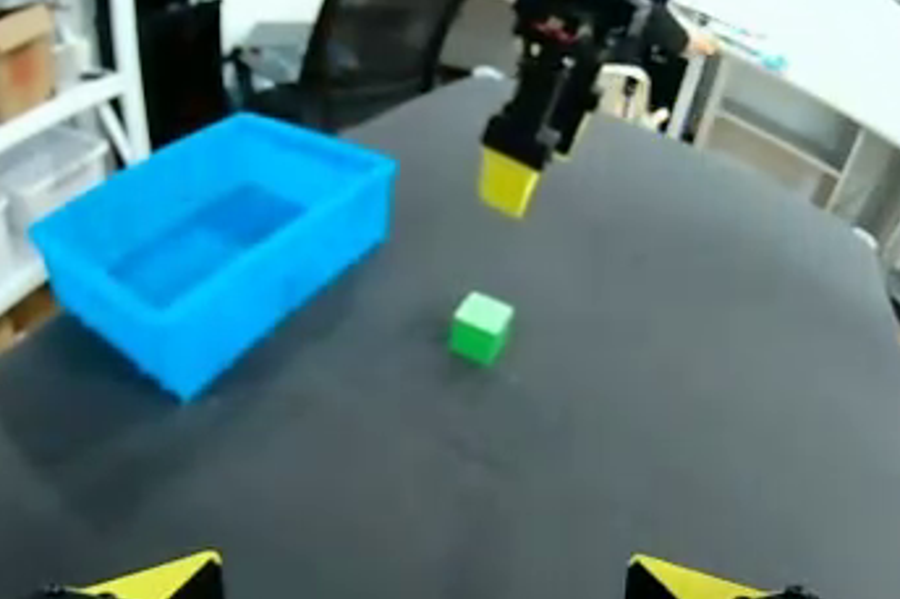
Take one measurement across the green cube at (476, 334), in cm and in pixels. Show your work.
Real size ≈ 4.4 cm
Opposite edges: (466, 359), (493, 297)
Apparent size = √((493 − 466)² + (359 − 297)²) = 68 px
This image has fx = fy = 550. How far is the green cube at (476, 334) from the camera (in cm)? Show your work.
Depth = focal length × real size / apparent size = 550 × 4.4 / 68 = 35.6 cm
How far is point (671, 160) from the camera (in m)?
0.67
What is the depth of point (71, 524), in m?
0.24
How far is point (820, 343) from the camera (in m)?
0.43
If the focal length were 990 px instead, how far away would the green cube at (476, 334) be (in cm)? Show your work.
Depth = focal length × real size / apparent size = 990 × 4.4 / 68 = 64.1 cm
